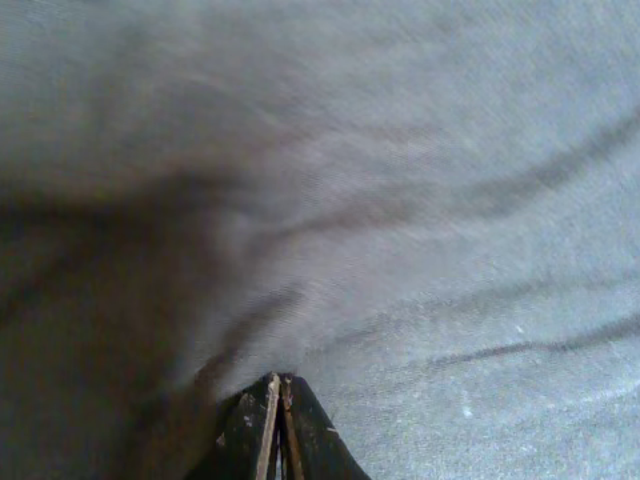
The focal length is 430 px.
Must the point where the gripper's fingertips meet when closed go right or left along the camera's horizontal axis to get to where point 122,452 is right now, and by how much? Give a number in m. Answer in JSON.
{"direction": "left", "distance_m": 0.035}

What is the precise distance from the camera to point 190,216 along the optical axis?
92mm

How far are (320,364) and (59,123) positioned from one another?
7.8 cm

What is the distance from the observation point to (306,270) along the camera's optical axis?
101mm

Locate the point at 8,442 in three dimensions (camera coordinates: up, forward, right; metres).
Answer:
(-0.043, 0.085, -0.066)

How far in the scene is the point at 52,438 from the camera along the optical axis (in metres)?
0.087

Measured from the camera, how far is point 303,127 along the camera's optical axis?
3.87 inches

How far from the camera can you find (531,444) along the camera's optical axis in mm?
125

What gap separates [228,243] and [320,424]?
44 mm

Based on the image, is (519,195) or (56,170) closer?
(56,170)

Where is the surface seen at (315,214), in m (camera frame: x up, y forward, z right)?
(0.006, 0.101, -0.001)

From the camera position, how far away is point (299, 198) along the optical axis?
9.9 cm

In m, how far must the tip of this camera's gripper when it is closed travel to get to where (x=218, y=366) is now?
0.015

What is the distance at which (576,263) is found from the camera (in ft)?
0.416

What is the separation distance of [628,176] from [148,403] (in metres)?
0.143

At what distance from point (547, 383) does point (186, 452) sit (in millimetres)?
98

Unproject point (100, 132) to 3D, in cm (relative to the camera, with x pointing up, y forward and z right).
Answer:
(2.2, 8.5, -4.5)

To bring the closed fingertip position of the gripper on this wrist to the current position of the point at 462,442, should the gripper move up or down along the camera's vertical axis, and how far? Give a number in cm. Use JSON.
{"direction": "down", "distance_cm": 2.0}

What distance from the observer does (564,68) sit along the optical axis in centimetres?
12.2

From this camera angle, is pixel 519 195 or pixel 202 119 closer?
pixel 202 119

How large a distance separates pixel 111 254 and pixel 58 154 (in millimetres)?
23

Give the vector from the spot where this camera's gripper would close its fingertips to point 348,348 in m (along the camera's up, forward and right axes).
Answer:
(0.007, 0.011, 0.016)

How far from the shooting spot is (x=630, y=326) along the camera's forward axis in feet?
0.442

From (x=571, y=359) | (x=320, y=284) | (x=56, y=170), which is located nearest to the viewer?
(x=56, y=170)

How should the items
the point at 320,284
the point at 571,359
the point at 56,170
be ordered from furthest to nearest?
the point at 571,359 → the point at 320,284 → the point at 56,170

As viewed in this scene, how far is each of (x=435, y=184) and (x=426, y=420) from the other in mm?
60

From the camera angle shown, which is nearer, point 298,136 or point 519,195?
point 298,136
